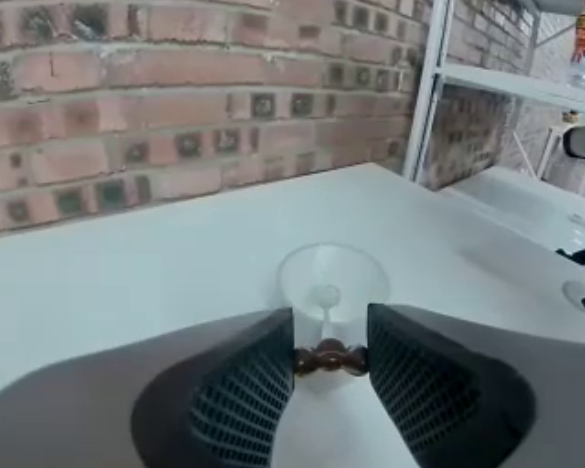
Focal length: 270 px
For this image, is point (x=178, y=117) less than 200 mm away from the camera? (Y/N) N
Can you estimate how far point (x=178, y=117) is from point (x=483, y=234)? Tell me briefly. My estimate is 531 mm.
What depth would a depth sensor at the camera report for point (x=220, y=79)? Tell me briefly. I'd say 378 mm.
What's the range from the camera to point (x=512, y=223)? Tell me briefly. Depth: 737 mm.
